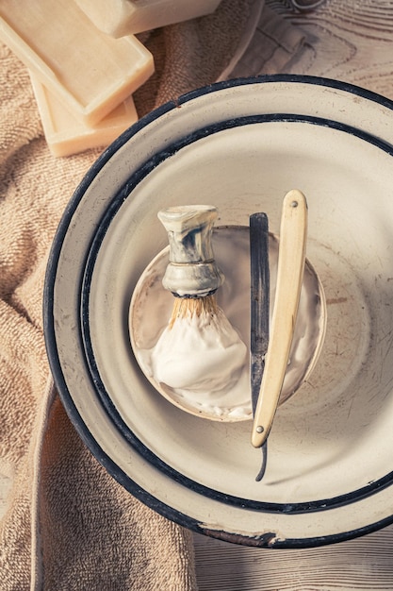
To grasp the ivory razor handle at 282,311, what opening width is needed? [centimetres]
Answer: 1.3
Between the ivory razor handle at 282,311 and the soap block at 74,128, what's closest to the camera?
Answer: ivory razor handle
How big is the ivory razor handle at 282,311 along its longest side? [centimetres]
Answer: 14.1
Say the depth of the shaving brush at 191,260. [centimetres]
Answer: 54.1
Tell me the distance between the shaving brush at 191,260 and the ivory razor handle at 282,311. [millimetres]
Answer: 59
